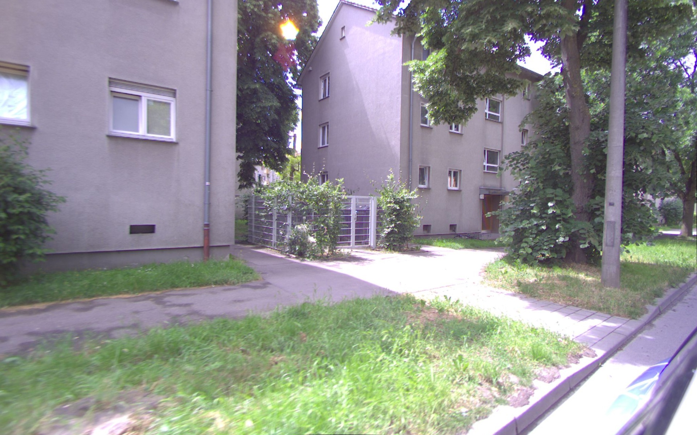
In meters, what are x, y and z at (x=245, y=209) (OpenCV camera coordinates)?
(-3.65, -0.14, 13.36)

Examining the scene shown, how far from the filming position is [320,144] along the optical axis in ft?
71.2

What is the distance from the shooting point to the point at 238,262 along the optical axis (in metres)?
7.40

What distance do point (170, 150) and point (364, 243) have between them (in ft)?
26.2

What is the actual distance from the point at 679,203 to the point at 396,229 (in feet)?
159

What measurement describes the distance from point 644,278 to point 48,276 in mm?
10466

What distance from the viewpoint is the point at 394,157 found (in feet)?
52.8

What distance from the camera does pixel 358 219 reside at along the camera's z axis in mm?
11546

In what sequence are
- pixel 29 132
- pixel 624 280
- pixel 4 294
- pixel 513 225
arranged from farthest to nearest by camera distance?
pixel 513 225
pixel 624 280
pixel 29 132
pixel 4 294

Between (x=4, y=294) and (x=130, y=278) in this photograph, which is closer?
(x=4, y=294)

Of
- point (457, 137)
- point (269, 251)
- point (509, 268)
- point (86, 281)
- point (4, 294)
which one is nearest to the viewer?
point (4, 294)

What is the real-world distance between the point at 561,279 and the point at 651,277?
200cm

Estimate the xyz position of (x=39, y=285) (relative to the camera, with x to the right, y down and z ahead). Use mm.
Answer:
(-4312, 977, 5097)

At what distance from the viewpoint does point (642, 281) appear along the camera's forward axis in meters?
6.58

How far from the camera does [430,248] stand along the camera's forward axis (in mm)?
12469

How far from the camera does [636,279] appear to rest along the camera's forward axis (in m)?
6.76

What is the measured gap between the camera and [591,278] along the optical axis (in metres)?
6.82

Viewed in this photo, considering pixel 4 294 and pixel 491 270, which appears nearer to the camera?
pixel 4 294

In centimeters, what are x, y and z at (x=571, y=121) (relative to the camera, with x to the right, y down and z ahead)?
(539, -211, 855)

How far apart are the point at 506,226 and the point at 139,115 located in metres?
9.39

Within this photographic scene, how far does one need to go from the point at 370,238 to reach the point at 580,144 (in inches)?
246

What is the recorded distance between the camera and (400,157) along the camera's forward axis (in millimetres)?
15811

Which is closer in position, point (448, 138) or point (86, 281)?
point (86, 281)
